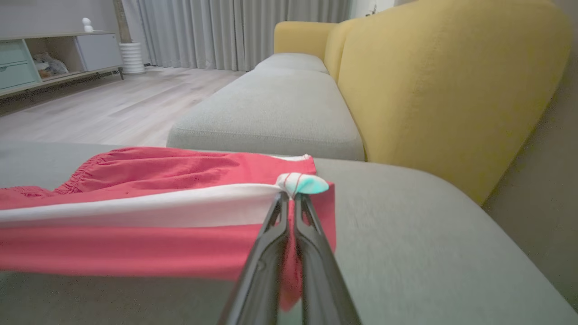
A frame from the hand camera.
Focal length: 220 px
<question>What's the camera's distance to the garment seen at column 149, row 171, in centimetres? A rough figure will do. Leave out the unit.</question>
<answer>26</answer>
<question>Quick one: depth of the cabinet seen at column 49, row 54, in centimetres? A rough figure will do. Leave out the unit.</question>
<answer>198</answer>
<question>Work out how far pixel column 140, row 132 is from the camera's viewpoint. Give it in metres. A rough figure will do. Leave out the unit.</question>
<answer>1.37</answer>
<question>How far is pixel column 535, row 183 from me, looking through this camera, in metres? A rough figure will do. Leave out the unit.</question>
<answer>0.47</answer>
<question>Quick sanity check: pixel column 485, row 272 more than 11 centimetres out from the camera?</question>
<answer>Yep.</answer>
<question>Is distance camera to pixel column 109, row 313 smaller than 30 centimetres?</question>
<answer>Yep.</answer>
